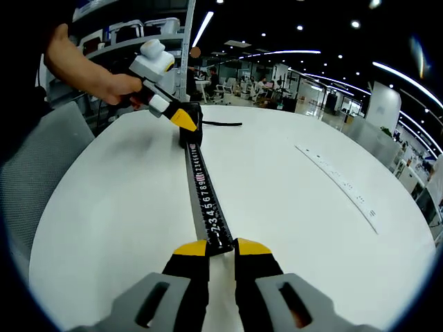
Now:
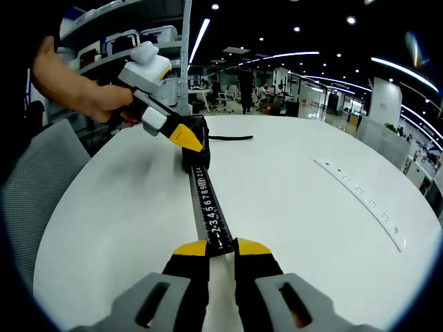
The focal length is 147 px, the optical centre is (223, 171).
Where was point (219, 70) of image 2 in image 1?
[219, 63]
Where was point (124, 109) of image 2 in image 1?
[133, 95]
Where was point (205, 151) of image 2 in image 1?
[198, 131]
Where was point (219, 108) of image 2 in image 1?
[217, 99]
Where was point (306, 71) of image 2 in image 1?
[306, 69]
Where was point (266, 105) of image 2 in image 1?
[263, 99]
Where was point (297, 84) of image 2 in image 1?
[296, 81]
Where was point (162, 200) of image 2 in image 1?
[161, 168]
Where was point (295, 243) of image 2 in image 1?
[270, 204]
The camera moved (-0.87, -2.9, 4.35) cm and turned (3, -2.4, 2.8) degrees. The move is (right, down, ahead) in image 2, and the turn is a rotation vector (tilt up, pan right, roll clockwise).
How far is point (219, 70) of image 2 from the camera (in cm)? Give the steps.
In image 1: (219, 63)
Lens distortion: too large to triangulate
Estimated depth ≈ 495.7 cm
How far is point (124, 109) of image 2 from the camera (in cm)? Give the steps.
In image 1: (133, 95)
Lens distortion: too large to triangulate
Estimated depth ≈ 17.3 cm
